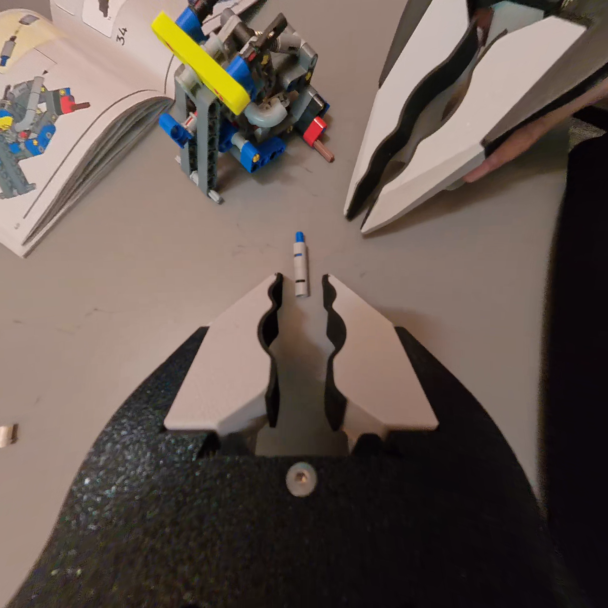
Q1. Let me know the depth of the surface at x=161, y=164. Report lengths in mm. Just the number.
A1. 165

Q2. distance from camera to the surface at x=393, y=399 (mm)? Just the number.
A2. 70

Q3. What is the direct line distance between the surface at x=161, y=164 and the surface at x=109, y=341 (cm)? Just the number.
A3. 11.4

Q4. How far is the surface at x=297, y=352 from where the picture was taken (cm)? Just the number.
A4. 14.7

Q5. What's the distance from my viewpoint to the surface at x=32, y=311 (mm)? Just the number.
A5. 143

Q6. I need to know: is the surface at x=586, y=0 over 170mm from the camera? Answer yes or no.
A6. no

